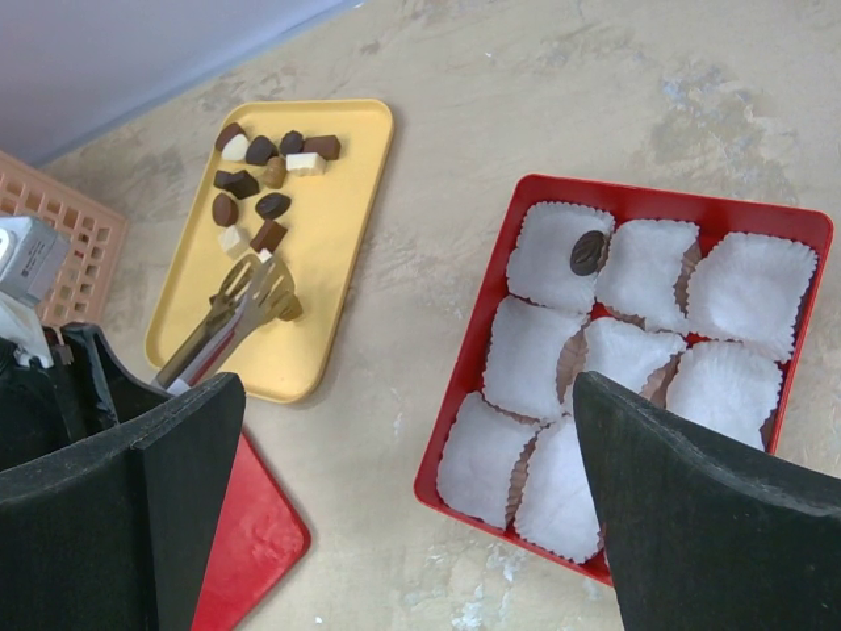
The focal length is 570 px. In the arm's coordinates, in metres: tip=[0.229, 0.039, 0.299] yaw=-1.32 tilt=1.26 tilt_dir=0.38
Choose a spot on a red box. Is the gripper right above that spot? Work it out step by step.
Red box: pixel (673, 197)
Where the gripper would land: (574, 472)
Error right in the image ~ 0.090 m
Error up in the image ~ 0.172 m
Image right, in the arm's axes = (cos(yaw), sin(yaw)) = (cos(-1.32), sin(-1.32)) = (0.248, -0.969)
Image up, in the arm's axes = (-sin(yaw), cos(yaw)) = (0.969, 0.248)
Move = error right * image right + error up * image up = 0.090 * (0.248, -0.969) + 0.172 * (0.969, 0.248) = (0.189, -0.045) m
Goal = tip + move = (0.229, 0.039) + (0.189, -0.045) = (0.418, -0.006) m
Length of the move = sqrt(0.189**2 + (-0.045)**2) = 0.194 m
Lined up (within 0.02 m)? 0.194 >= 0.02, so no
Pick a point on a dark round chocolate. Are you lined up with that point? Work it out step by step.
Dark round chocolate: pixel (589, 251)
Where the gripper would land: (574, 472)
Error right in the image ~ 0.030 m
Error up in the image ~ 0.157 m
Image right, in the arm's axes = (cos(yaw), sin(yaw)) = (cos(-1.32), sin(-1.32)) = (0.248, -0.969)
Image up, in the arm's axes = (-sin(yaw), cos(yaw)) = (0.969, 0.248)
Move = error right * image right + error up * image up = 0.030 * (0.248, -0.969) + 0.157 * (0.969, 0.248) = (0.160, 0.010) m
Goal = tip + move = (0.229, 0.039) + (0.160, 0.010) = (0.389, 0.049) m
Length of the move = sqrt(0.160**2 + 0.010**2) = 0.160 m
Lined up (within 0.02 m)? 0.160 >= 0.02, so no
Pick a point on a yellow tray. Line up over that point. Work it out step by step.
Yellow tray: pixel (331, 222)
Where the gripper would land: (574, 472)
Error right in the image ~ -0.203 m
Error up in the image ~ 0.240 m
Image right, in the arm's axes = (cos(yaw), sin(yaw)) = (cos(-1.32), sin(-1.32)) = (0.248, -0.969)
Image up, in the arm's axes = (-sin(yaw), cos(yaw)) = (0.969, 0.248)
Move = error right * image right + error up * image up = -0.203 * (0.248, -0.969) + 0.240 * (0.969, 0.248) = (0.182, 0.256) m
Goal = tip + move = (0.229, 0.039) + (0.182, 0.256) = (0.411, 0.295) m
Length of the move = sqrt(0.182**2 + 0.256**2) = 0.314 m
Lined up before moving (within 0.02 m)? 0.314 >= 0.02, so no
